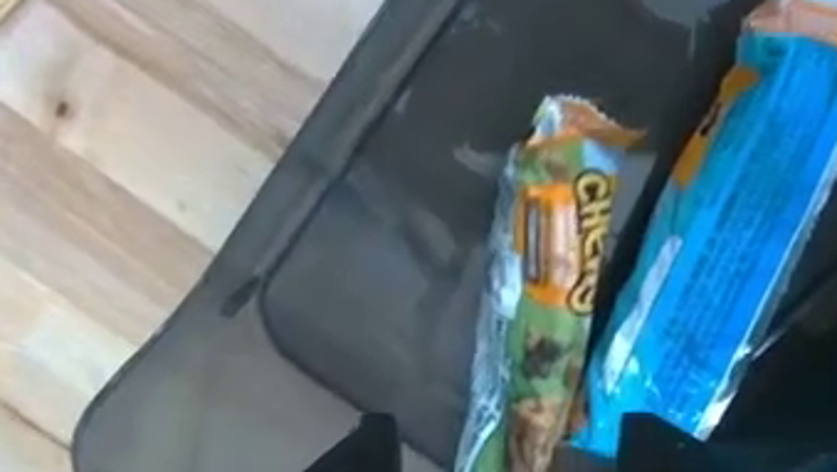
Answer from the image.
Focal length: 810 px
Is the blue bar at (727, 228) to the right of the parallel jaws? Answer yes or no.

Yes

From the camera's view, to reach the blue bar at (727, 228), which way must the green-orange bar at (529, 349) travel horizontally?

Right

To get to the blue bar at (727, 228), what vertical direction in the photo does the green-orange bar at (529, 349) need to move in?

Up

